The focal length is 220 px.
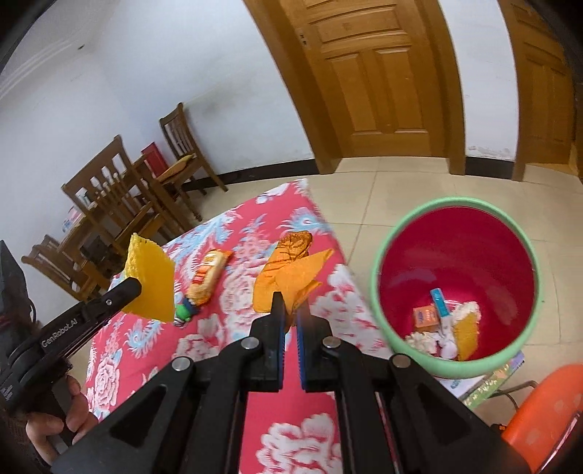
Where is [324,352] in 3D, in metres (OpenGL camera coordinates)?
(0.013, -0.040, -0.073)

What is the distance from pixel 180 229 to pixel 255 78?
116.0cm

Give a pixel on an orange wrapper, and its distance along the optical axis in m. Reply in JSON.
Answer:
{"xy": [288, 270], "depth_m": 0.122}

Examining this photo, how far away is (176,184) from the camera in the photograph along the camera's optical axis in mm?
1529

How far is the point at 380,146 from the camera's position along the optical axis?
4.430ft

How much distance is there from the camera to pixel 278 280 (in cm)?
11.9

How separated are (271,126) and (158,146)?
145.3 centimetres

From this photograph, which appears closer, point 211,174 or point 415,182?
point 415,182

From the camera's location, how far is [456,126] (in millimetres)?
816

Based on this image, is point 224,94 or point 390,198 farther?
point 224,94

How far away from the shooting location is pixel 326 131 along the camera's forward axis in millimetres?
1360

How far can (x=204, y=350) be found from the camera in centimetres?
24.1

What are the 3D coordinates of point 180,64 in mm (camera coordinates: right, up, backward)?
(-830, 1354, -1152)

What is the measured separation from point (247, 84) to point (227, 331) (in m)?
1.484

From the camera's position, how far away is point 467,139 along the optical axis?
833 millimetres

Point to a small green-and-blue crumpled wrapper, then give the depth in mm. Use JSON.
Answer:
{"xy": [186, 310], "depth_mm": 279}

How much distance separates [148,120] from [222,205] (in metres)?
1.293

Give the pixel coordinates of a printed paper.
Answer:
(485, 383)

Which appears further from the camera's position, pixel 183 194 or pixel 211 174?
pixel 211 174

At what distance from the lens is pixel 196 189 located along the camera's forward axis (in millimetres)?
2203

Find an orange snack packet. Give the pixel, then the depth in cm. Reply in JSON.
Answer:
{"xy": [208, 277], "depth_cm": 30.6}

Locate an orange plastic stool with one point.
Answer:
(539, 408)
